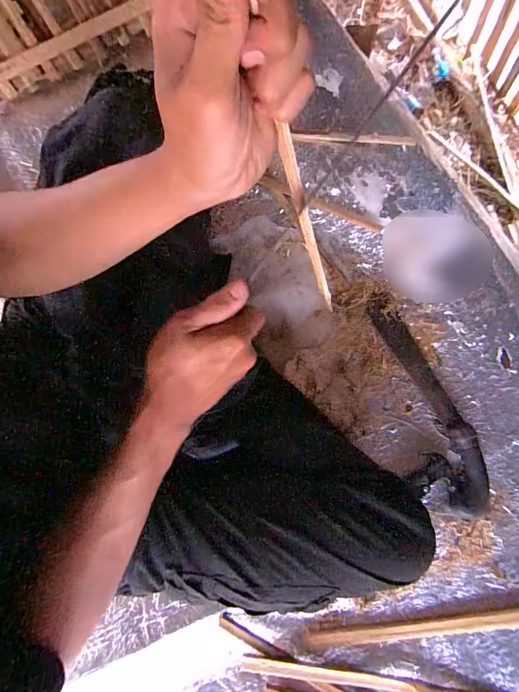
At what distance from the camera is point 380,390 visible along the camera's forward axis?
23.62 inches

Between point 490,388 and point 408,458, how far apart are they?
6.89 inches

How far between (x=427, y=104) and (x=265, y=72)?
1585 mm

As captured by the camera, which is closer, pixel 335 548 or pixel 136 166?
pixel 136 166

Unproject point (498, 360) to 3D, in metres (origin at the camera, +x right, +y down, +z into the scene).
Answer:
(0.387, 0.025, 0.591)

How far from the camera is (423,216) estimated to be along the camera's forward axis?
0.61 meters

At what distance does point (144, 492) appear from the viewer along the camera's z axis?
1.085 feet

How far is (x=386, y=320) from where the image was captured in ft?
2.02

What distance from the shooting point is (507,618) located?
1.710 feet

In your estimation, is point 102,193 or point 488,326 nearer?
point 102,193

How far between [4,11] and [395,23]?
60.13 inches

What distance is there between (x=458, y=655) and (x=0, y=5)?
1.28m

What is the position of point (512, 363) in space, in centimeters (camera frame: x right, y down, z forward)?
(41.0, 2.9, 58.9)

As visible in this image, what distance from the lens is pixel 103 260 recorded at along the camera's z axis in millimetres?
324

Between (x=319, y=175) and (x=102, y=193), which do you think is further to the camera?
(x=319, y=175)

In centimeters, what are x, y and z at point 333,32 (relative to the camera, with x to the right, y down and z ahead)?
(14.0, -58.1, 70.7)

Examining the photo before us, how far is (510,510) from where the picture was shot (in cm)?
55.2

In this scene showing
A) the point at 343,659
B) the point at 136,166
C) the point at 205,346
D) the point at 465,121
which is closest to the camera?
the point at 136,166

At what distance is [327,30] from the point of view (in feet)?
2.30

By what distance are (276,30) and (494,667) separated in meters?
0.77

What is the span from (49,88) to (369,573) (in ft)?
3.21

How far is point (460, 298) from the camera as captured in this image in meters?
0.60

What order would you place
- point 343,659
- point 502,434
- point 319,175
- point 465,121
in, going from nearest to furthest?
point 343,659 → point 502,434 → point 319,175 → point 465,121
